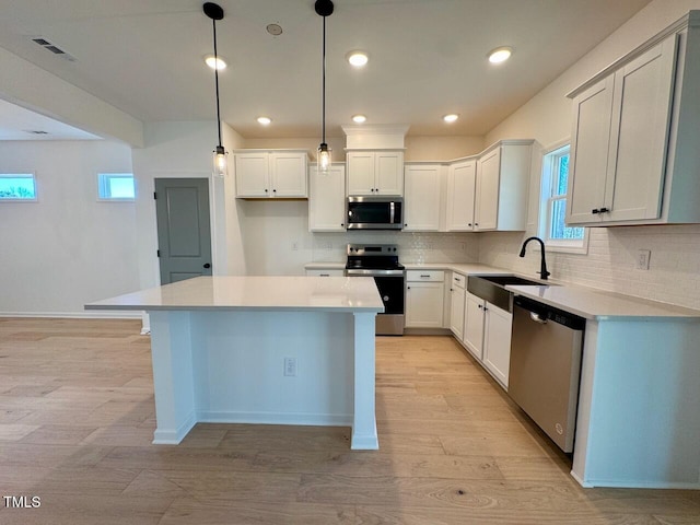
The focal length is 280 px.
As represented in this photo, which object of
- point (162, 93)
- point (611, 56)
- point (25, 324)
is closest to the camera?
point (611, 56)

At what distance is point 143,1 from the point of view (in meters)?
1.75

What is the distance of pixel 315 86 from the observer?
9.01 ft

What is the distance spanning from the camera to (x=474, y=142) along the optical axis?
4.13 metres

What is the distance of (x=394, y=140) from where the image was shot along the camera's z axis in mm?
3742

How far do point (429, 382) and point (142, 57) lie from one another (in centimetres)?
367

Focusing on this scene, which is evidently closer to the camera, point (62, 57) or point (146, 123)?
point (62, 57)

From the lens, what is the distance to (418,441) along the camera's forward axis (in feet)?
6.03

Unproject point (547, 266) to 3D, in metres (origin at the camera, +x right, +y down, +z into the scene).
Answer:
(1.85, 0.04, 2.67)

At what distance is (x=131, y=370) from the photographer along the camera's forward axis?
2.81 metres

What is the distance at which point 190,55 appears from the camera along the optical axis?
2.28m

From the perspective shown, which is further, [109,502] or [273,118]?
[273,118]

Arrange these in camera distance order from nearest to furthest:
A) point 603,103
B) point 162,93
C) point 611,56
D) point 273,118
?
point 603,103 → point 611,56 → point 162,93 → point 273,118

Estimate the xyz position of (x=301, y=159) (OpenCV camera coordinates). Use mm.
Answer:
(-649, -1377, 3795)

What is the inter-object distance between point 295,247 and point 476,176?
8.65 feet

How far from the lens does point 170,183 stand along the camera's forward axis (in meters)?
3.62

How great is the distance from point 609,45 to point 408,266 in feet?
8.48

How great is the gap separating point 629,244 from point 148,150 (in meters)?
4.91

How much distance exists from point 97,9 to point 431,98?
271cm

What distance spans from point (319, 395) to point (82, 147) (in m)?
5.11

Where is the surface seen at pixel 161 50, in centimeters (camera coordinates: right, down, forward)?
(-148, -166, 223)

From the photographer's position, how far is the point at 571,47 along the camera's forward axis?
2148 millimetres

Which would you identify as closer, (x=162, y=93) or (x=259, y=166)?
(x=162, y=93)
